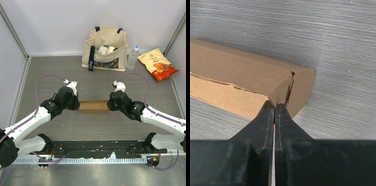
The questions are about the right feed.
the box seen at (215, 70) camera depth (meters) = 0.155
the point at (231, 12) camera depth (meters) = 0.277
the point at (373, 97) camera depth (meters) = 0.234
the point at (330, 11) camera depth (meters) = 0.241
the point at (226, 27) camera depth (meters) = 0.281
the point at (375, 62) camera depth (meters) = 0.231
